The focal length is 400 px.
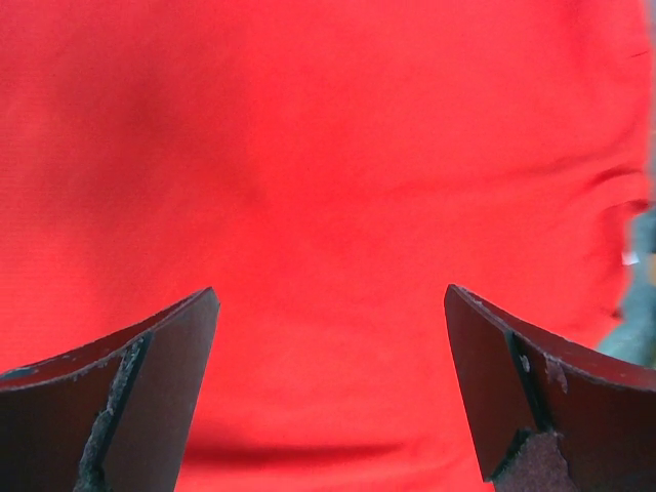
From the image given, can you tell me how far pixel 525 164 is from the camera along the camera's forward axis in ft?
1.10

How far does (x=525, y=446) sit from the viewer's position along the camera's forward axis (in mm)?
87

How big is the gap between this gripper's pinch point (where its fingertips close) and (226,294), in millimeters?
92

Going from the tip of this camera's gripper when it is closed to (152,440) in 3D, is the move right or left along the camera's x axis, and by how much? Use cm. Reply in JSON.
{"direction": "left", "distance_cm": 4.2}

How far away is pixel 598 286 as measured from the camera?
0.43m

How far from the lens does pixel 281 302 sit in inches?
9.44

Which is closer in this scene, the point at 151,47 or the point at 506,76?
the point at 151,47

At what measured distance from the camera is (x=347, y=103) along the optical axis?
0.24m

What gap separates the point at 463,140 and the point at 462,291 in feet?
0.64

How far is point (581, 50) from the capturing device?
0.35 m

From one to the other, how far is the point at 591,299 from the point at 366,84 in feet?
1.18

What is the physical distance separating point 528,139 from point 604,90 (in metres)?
0.12

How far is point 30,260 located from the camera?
6.75 inches

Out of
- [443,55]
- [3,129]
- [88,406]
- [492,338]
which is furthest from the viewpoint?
[443,55]

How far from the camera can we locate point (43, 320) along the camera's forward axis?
17.8 centimetres

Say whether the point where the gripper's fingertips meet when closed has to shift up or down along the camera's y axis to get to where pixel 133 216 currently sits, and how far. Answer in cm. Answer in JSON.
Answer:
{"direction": "up", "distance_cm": 3.3}

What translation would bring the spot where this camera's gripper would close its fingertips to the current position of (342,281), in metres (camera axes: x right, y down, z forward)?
(0.008, 0.003, 0.111)

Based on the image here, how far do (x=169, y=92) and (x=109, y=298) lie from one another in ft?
0.33

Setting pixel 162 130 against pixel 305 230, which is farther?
pixel 305 230

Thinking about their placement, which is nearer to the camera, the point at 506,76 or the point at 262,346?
the point at 262,346

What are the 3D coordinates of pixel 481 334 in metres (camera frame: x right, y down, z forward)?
(0.041, 0.025, 0.113)

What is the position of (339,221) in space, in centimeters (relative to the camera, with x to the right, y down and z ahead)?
(0.4, -1.6, 25.1)

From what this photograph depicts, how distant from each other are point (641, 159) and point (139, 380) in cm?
53.2

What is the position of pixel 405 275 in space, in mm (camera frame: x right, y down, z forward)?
(51, 20, 289)

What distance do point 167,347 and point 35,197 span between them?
4.51 inches

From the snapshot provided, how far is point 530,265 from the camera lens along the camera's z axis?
36.7cm

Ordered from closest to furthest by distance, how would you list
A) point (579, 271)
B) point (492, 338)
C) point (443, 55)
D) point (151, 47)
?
point (492, 338) < point (151, 47) < point (443, 55) < point (579, 271)
